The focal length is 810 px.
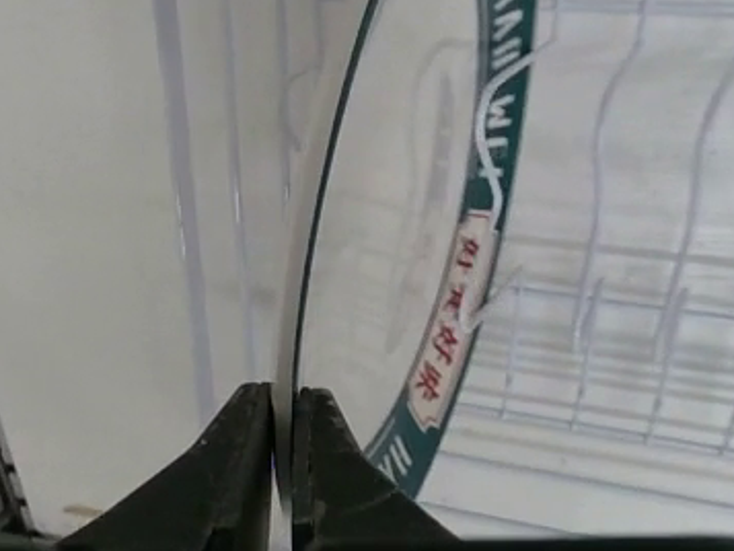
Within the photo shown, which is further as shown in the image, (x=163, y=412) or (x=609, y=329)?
(x=163, y=412)

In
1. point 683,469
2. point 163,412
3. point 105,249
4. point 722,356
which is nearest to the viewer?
point 722,356

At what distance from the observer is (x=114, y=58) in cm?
35.2

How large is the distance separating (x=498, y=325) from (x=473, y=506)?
10.8cm

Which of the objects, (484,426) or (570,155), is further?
(484,426)

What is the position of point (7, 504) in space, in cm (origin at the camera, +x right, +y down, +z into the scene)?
(-26.2, 16.7, 56.1)

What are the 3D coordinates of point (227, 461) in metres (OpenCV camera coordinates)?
(-0.018, 0.024, 0.102)

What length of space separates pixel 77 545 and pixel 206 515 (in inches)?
0.59

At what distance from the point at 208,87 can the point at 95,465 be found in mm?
252

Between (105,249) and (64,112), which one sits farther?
(105,249)

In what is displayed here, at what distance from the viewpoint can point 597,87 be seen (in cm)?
30.8

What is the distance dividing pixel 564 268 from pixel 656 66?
3.40 inches

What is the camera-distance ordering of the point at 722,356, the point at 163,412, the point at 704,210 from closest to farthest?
the point at 704,210
the point at 722,356
the point at 163,412

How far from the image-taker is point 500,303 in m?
0.356

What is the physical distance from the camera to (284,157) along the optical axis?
352 mm

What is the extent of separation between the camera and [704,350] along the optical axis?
13.45 inches

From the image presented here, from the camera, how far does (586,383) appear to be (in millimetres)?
362

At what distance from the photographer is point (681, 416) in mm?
358

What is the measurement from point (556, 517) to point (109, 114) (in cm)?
28.9

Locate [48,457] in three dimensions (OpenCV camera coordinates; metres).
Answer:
(-0.198, 0.113, 0.481)

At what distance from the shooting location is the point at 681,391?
352 millimetres

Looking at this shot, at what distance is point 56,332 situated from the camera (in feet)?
1.418

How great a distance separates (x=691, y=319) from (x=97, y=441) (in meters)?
0.328
